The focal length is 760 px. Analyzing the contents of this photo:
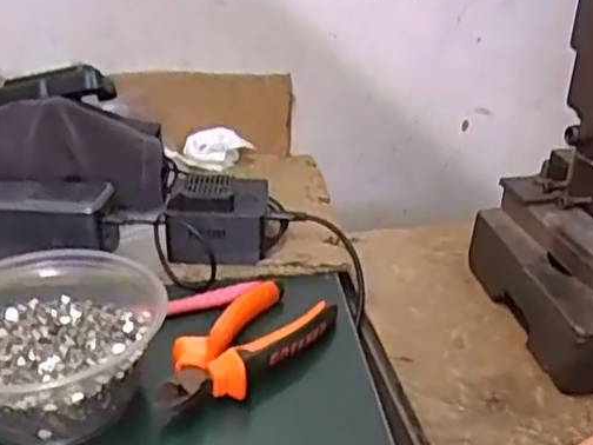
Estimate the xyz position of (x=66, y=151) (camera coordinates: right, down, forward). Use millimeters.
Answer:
(-190, -59, 640)

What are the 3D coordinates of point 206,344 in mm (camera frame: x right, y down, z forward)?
(-56, 76, 475)

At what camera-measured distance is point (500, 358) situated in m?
0.537

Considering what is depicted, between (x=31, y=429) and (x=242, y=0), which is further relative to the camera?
(x=242, y=0)

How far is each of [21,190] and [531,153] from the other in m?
0.510

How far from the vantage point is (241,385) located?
459 mm

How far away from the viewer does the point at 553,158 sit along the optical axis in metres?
0.571

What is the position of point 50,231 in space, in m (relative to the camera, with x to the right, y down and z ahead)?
(-0.183, 0.007, 0.574)

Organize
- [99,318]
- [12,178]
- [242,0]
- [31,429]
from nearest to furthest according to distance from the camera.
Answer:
[31,429]
[99,318]
[12,178]
[242,0]

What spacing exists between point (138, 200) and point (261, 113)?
179 mm

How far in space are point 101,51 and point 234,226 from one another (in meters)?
0.275

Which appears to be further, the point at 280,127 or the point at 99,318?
the point at 280,127

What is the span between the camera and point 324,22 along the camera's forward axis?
774mm

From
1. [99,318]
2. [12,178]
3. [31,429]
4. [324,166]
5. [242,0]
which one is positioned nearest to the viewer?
[31,429]

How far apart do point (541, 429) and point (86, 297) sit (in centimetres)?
30.4

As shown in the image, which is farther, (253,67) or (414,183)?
(414,183)

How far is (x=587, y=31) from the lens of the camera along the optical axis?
1.662 ft

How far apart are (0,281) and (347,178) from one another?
1.399 feet

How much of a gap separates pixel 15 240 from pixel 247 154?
10.27 inches

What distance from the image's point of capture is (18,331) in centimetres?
47.3

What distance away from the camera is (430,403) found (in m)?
0.495

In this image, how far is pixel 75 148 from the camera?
64.3cm

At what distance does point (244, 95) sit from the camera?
2.525ft
